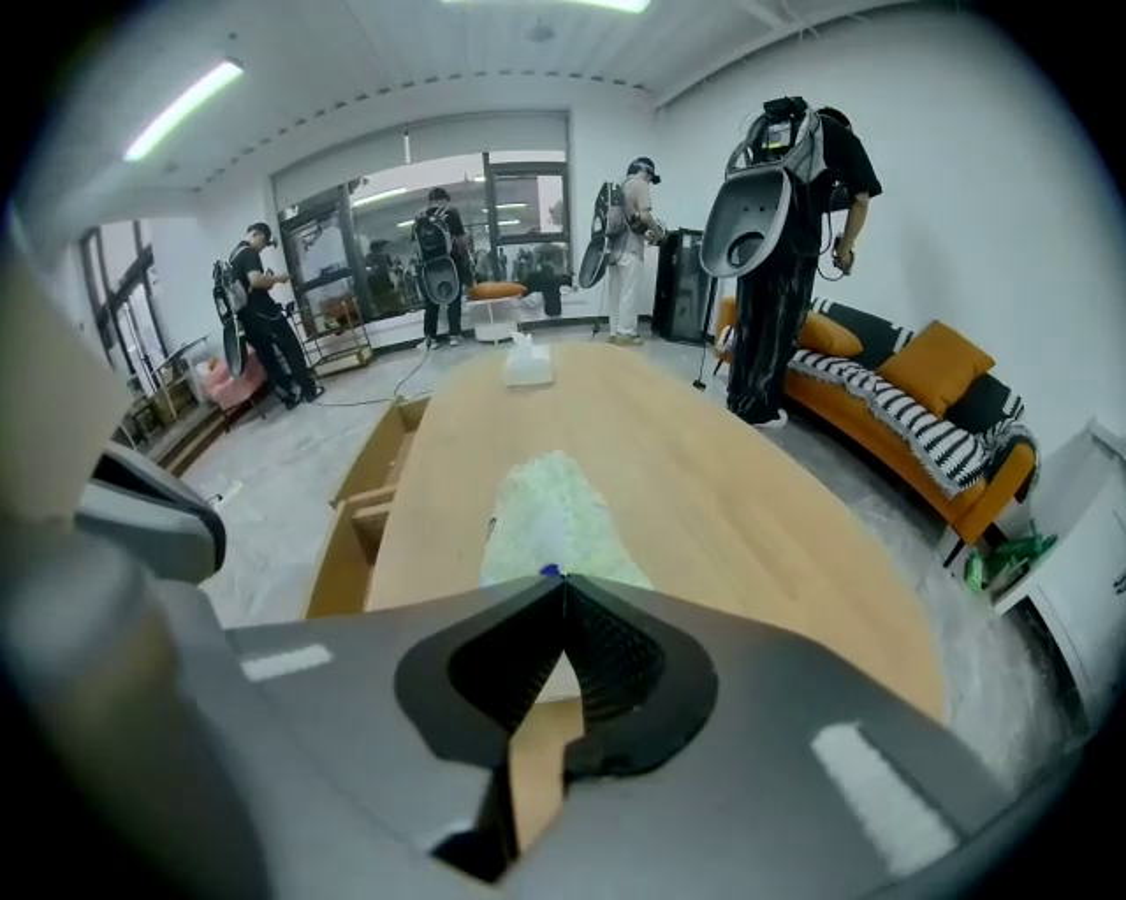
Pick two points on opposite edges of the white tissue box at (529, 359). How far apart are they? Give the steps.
True size ≈ 8.4 cm
Opposite edges: (505, 359), (551, 359)
Apparent size = 551 - 505 = 46 px
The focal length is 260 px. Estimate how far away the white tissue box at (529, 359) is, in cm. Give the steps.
Depth = focal length * true size / apparent size = 260 * 8.4 / 46 = 47.5 cm
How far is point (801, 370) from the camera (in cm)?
95.0
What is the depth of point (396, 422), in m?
0.564
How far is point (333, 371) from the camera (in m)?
2.233
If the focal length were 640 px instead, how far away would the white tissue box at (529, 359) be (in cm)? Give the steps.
Depth = focal length * true size / apparent size = 640 * 8.4 / 46 = 116.9 cm
